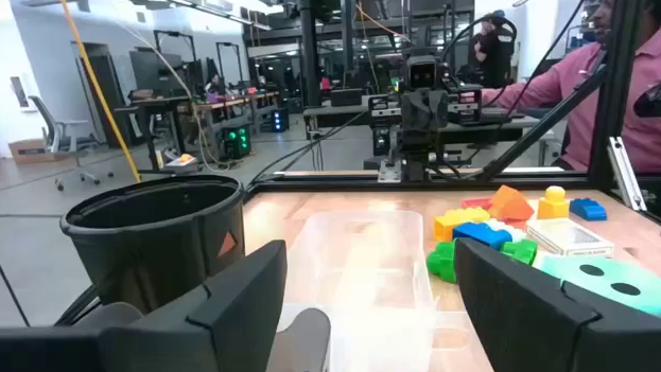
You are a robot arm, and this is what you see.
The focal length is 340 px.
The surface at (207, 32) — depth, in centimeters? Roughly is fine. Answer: 502 cm
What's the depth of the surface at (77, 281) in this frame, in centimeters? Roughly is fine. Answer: 210 cm
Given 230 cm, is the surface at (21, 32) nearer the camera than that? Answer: no
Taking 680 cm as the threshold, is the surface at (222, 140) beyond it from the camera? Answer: no
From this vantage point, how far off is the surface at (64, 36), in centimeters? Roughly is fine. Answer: 460 cm
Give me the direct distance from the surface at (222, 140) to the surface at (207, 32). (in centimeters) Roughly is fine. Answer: 178 cm
